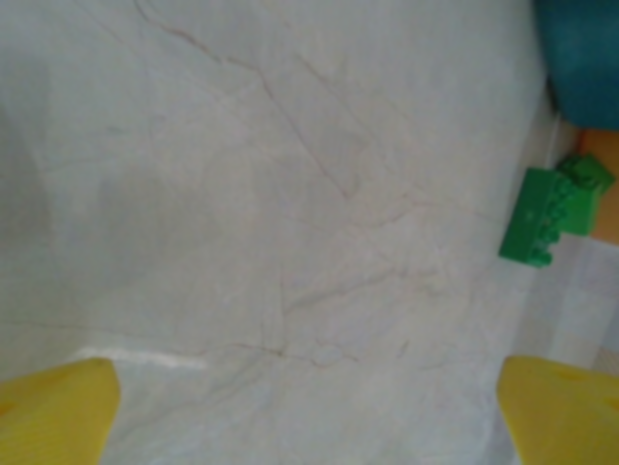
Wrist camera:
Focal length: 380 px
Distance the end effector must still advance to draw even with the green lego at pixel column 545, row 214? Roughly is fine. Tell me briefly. Still 16 centimeters.
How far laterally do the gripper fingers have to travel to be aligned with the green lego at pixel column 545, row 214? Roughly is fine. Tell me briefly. Roughly 16 centimeters to the right.
